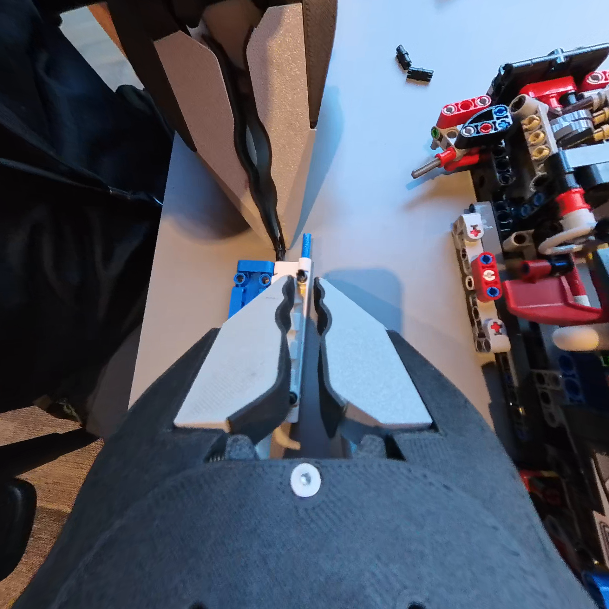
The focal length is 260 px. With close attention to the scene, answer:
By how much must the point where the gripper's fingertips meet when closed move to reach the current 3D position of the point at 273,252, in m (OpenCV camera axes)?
(-0.020, -0.020, 0.014)

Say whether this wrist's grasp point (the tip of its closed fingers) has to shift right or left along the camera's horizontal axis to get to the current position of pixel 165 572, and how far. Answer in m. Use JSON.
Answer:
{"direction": "left", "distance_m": 0.021}

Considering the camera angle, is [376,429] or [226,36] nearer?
[376,429]

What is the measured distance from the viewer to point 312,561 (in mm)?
40

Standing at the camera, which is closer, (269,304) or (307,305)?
(269,304)

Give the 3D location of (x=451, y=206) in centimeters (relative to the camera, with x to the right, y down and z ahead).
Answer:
(8.7, -5.7, 15.0)

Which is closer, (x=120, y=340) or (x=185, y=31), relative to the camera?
(x=185, y=31)

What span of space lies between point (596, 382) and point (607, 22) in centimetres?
22.6

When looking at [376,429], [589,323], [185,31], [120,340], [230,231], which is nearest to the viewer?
[376,429]

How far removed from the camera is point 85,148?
195 millimetres

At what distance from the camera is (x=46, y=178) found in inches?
6.70

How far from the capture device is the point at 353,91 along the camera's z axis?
0.179 meters

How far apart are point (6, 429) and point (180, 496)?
4.876 feet

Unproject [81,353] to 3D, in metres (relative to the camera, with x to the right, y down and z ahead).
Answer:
(-0.196, 0.043, 0.225)

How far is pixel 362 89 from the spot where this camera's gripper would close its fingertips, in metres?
0.144

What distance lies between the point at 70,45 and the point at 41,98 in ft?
0.274

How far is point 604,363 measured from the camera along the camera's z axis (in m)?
0.077

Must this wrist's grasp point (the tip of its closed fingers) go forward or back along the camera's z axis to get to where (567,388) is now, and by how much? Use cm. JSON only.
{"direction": "back", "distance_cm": 6.4}

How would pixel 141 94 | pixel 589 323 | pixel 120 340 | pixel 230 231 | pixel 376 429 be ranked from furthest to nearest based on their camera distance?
pixel 141 94 > pixel 120 340 > pixel 230 231 > pixel 589 323 > pixel 376 429

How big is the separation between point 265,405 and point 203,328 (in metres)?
0.111

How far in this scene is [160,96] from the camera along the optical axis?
117 millimetres

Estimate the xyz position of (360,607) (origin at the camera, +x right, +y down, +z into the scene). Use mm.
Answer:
(8, 43, 36)

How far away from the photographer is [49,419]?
93.8 cm

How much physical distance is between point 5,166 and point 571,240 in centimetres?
28.9

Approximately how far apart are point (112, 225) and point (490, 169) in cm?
26.4

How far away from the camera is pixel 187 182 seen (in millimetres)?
190

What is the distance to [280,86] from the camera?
0.112m
